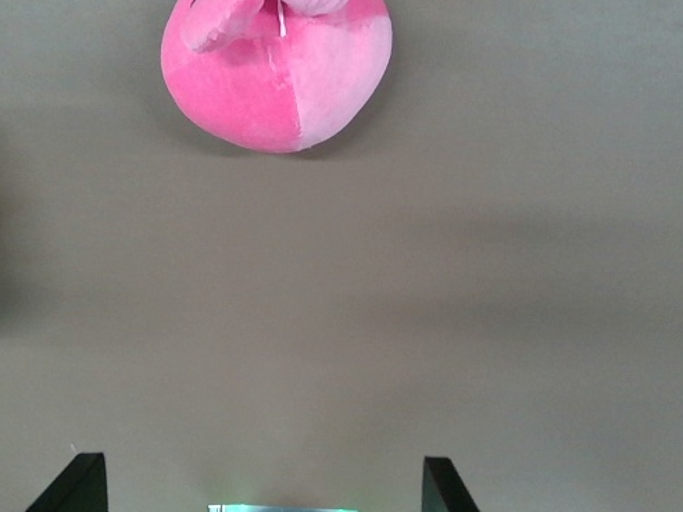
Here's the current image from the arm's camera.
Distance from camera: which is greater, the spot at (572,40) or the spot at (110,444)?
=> the spot at (110,444)
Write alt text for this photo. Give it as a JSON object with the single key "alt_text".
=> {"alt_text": "A pink plush object, partly cut off by the top edge, on a plain grey surface, with two dark gripper fingers at the bottom."}
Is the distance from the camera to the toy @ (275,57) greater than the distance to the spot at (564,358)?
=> no
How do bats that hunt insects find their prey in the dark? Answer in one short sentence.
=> Most of them make high-pitched calls and listen for the echoes.
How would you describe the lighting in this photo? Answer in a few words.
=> Dim and soft, with faint shadows
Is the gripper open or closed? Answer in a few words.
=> It is open
